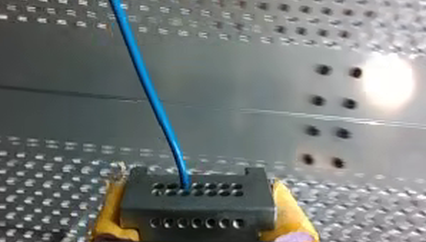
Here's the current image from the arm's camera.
The depth of the point at [266, 165] is 17 in.
The range from the camera to the point at [98, 156] is 18 in.
The camera is separated from the point at [239, 119] by 17 in.
The point at [266, 165] lies at a distance from the point at [265, 143] of about 1 in.
The point at [98, 156] and the point at [239, 119] are 6 in apart.
The point at [153, 158] and the point at [362, 15] sit about 10 in from each other.
